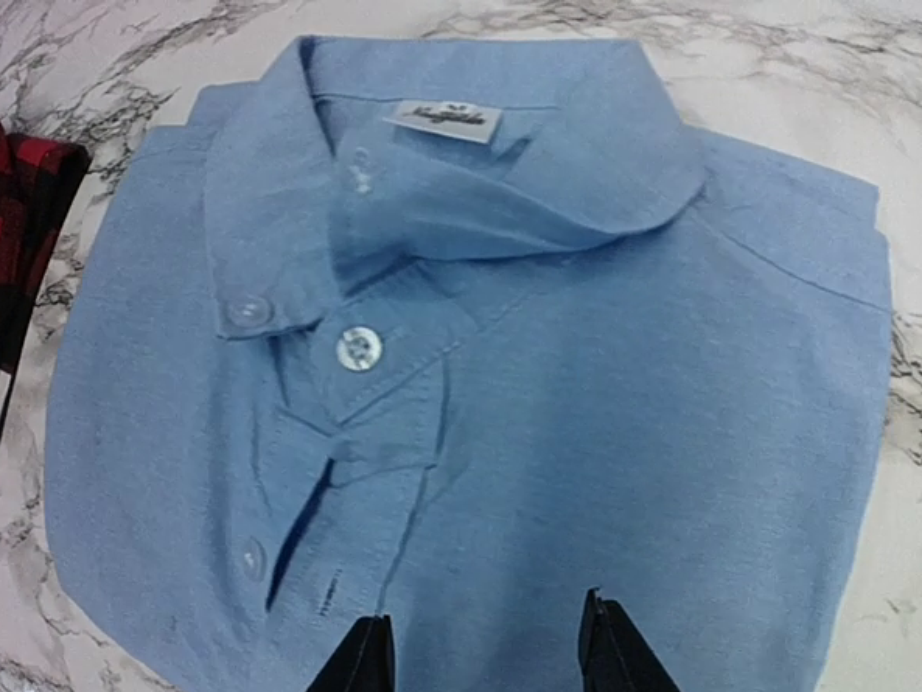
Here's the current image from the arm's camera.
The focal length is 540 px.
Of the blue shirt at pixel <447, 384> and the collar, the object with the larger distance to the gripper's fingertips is the collar.
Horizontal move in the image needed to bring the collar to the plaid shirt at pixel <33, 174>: left.
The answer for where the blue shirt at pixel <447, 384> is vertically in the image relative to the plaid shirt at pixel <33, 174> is down.
